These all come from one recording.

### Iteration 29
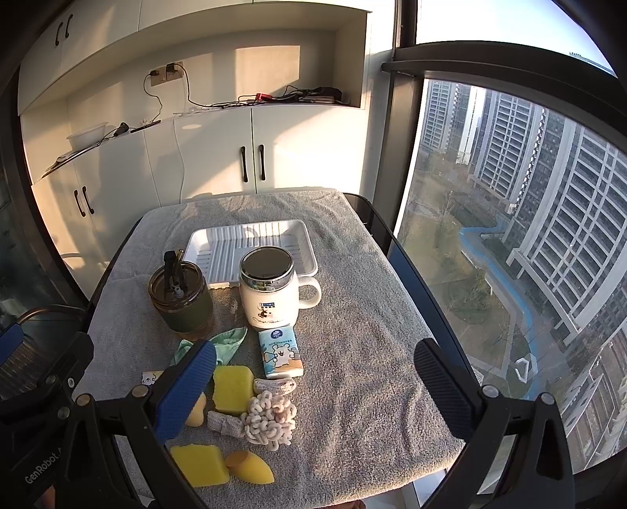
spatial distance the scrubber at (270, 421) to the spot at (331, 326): 18.6 centimetres
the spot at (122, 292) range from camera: 40.7 centimetres
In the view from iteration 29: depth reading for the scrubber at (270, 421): 24.6 centimetres

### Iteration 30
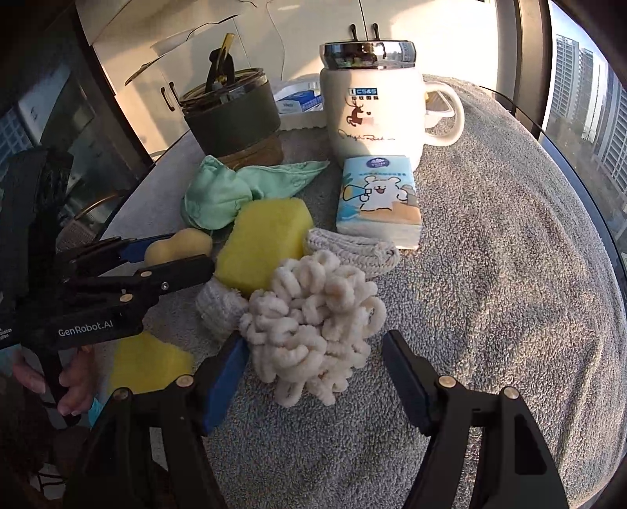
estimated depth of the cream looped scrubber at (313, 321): 10.7 centimetres
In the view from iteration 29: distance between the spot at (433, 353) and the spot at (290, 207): 64.1 centimetres

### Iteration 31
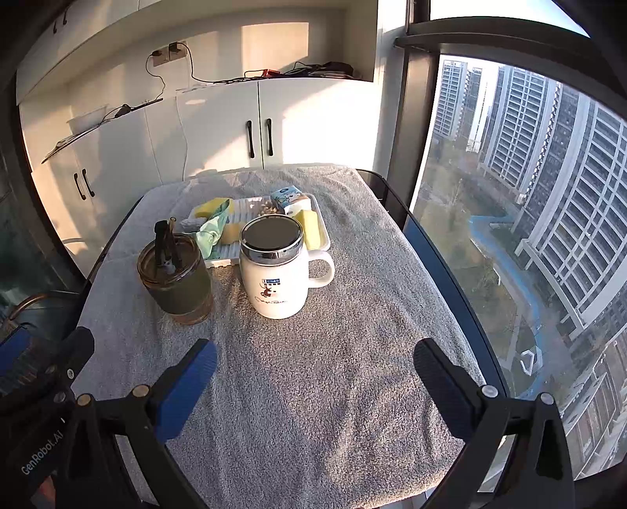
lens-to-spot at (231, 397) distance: 24.8 centimetres
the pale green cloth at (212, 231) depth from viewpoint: 37.5 centimetres
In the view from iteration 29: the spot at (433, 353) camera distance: 8.7 centimetres
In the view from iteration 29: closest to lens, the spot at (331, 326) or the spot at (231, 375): the spot at (231, 375)
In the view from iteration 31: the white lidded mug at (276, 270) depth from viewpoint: 26.4 centimetres
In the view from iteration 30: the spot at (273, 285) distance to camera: 11.3 centimetres
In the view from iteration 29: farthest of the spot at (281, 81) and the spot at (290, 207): the spot at (281, 81)
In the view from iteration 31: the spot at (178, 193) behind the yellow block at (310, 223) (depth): 21.7 centimetres
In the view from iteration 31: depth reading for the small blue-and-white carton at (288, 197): 42.9 centimetres
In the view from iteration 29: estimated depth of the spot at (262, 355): 31.7 centimetres
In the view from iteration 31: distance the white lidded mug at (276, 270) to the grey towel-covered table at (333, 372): 14.1 centimetres
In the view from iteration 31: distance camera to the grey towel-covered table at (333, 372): 27.6 centimetres
